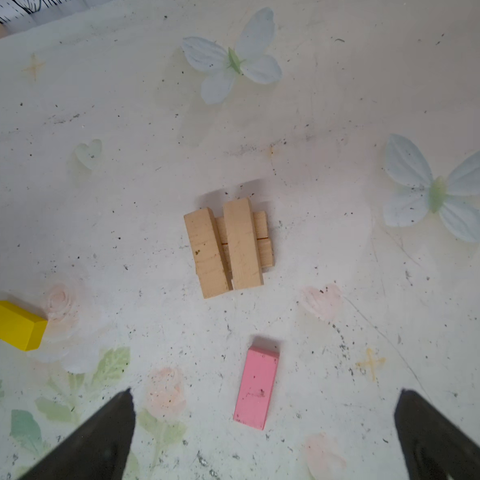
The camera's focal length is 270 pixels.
Prompt: Counting sideways only, which of the yellow bar block at (12,323) or the pink block at (261,365) sits farther from the right side of the frame?
Response: The yellow bar block.

Prompt: If the camera rolled a full turn around its lens axis, which side of the image would the yellow bar block at (12,323) be on, right or left?
Response: Left.

